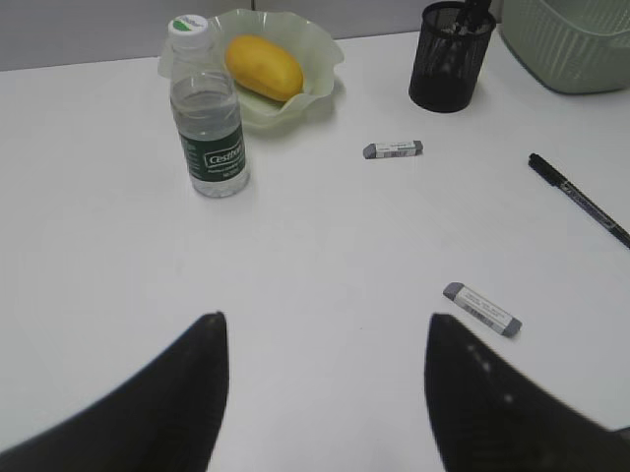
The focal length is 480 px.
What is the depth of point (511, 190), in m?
0.510
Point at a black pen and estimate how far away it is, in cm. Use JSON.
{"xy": [538, 164], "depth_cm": 52.5}
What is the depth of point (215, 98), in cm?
41.4
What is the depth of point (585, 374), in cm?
38.1
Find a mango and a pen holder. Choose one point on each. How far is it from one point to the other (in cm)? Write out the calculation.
Mango: at (259, 64), depth ≈ 56.6 cm
Pen holder: at (451, 49), depth ≈ 53.5 cm
Gap in the image plane ≈ 21.4 cm
Depth gap = 56.6 − 53.5 = 3.1 cm
Total distance = √(gap in the image plane² + depth gap²) = √(21.4² + 3.1²) = 21.6 cm
